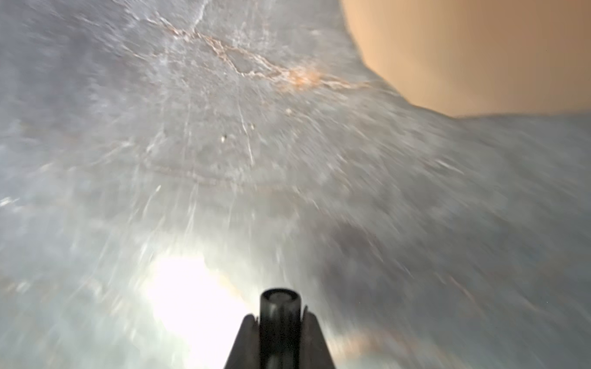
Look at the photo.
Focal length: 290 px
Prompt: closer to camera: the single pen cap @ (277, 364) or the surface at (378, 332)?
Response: single pen cap @ (277, 364)

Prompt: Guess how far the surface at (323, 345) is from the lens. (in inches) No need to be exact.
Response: 3

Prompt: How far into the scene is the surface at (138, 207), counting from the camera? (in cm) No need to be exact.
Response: 14

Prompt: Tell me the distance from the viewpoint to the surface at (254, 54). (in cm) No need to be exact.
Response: 14

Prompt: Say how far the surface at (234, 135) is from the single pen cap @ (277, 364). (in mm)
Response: 92

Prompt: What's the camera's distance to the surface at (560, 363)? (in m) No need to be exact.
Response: 0.12

